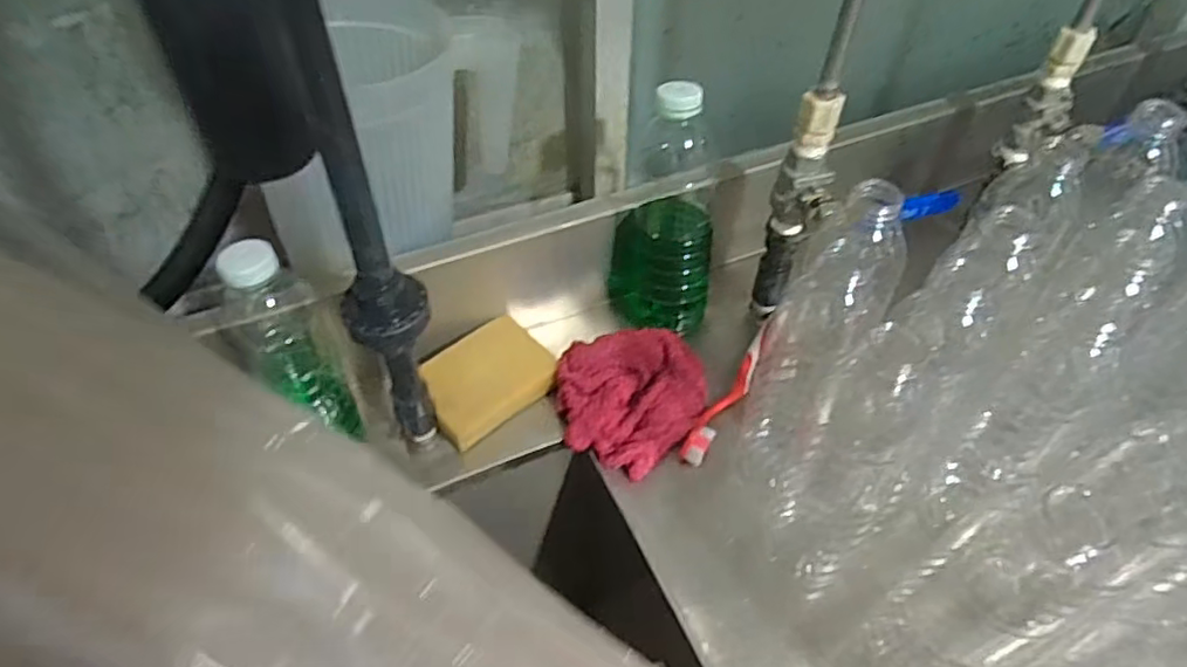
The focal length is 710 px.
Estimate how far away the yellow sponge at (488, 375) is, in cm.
56.0
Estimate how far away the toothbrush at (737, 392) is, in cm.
56.3
